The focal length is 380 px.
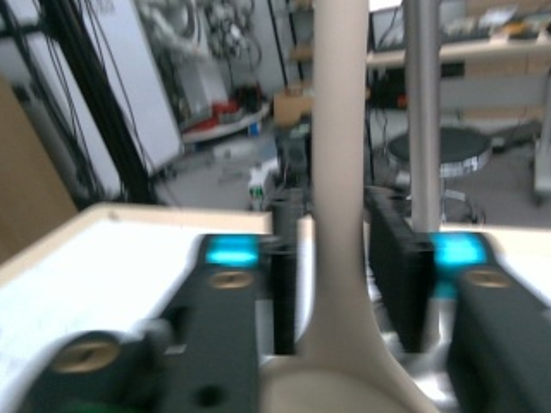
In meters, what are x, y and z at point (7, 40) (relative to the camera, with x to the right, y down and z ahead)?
(-0.812, -0.506, 1.177)

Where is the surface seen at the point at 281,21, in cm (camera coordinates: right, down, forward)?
(5.2, -150.9, 304.0)

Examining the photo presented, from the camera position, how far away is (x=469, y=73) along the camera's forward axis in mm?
1653

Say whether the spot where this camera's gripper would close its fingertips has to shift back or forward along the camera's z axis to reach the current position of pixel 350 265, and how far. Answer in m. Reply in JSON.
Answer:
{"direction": "back", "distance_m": 0.020}

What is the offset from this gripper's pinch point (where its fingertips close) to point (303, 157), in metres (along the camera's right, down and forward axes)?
(0.116, -0.229, 1.586)

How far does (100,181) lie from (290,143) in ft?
2.649

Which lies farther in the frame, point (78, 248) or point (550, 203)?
point (550, 203)

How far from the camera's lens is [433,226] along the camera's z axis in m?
0.237

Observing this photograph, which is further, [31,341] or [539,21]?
[539,21]

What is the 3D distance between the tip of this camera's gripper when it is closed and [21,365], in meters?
0.437

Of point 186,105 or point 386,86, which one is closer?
point 386,86

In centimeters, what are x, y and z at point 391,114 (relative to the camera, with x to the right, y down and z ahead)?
(83.8, -66.4, 265.1)

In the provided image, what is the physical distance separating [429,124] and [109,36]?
2.367 meters

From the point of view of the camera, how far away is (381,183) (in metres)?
1.808

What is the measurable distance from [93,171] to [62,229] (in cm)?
83.2

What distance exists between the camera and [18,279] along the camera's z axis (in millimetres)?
567

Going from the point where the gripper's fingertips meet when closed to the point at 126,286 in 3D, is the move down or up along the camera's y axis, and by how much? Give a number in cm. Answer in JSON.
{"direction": "down", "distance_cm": 9.6}

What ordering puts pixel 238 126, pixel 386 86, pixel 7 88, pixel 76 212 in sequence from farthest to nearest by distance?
pixel 238 126 > pixel 386 86 > pixel 76 212 > pixel 7 88

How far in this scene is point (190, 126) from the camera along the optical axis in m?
2.932

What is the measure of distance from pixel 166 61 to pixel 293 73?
1.050 m

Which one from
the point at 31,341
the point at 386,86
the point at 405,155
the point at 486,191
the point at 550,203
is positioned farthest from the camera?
the point at 386,86

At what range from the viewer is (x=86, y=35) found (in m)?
1.318

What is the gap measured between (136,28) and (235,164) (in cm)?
101.5

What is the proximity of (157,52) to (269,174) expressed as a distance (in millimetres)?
1356

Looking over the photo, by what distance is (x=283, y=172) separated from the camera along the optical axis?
6.079ft

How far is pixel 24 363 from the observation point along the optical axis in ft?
1.338

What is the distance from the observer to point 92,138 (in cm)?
149.7
